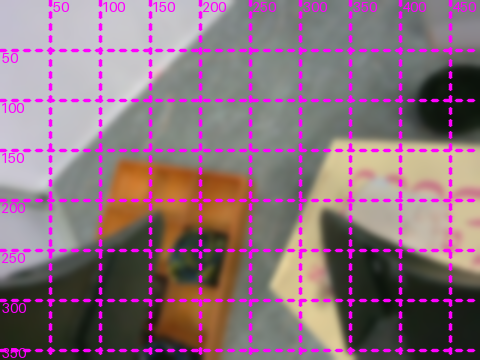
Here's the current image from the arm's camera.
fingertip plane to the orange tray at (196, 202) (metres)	0.210
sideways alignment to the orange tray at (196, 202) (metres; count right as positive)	-0.078
